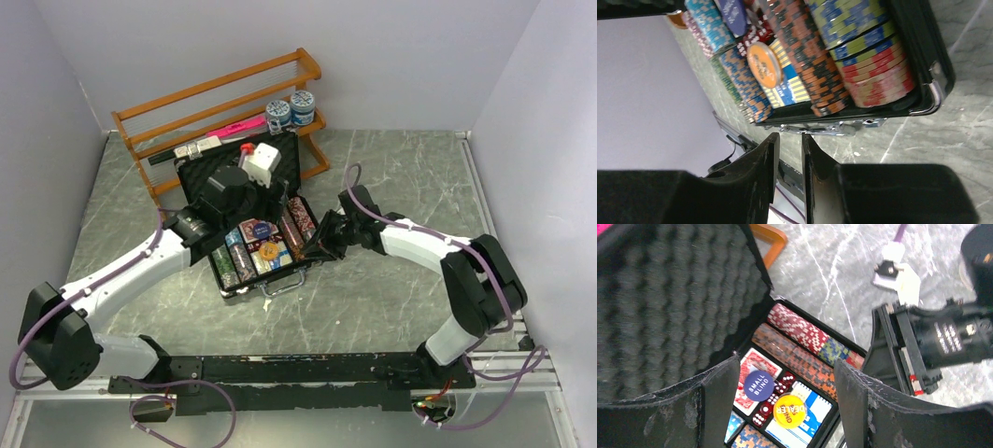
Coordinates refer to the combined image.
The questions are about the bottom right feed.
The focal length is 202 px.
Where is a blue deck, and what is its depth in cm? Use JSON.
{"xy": [814, 413], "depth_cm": 31.0}
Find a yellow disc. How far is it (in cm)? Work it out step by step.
Location: (790, 410)
Opposite edges: (779, 397), (799, 425)
Size in the image = √((799 − 779)² + (425 − 397)²) = 34 px
Physical size ≈ 4.9 cm
Depth = focal length × physical size / size in the image = 202 × 4.9 / 34 = 29.1 cm
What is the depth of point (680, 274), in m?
0.212
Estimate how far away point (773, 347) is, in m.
0.325
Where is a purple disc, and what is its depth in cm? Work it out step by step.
Location: (759, 385)
Opposite edges: (756, 401), (761, 370)
Size in the image = √((761 − 756)² + (401 − 370)²) = 31 px
Physical size ≈ 4.7 cm
Depth = focal length × physical size / size in the image = 202 × 4.7 / 31 = 30.6 cm
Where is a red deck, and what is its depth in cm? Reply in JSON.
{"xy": [747, 367], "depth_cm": 33.3}
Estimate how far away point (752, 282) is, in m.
0.313
